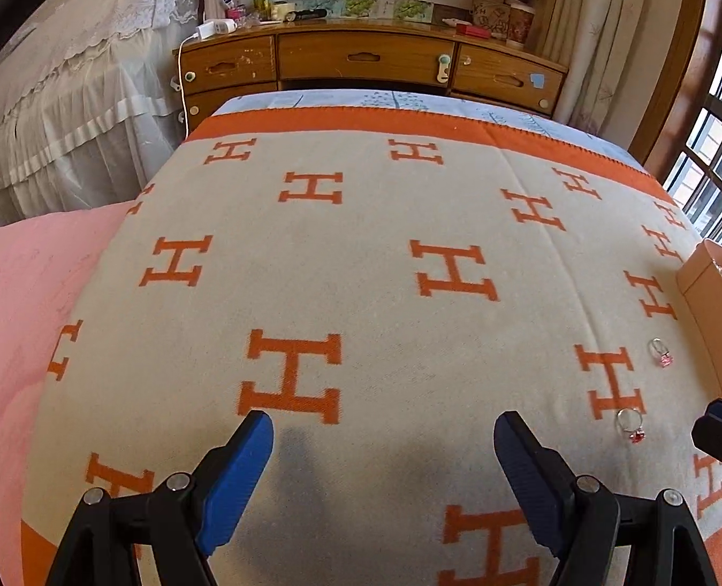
Of the surface at (258, 209) and the surface at (360, 565), nearest the camera position is the surface at (360, 565).
The direct distance between the surface at (200, 166) and the surface at (360, 565) works out to 13 in.
Along the camera's viewing axis, the surface at (253, 449) is 4 in out.
The surface at (469, 281) is at a depth of 7 in.
The vector from the surface at (253, 449) to the surface at (258, 209) has a length of 7 in.
The surface at (625, 331) sits 6 in from the camera.
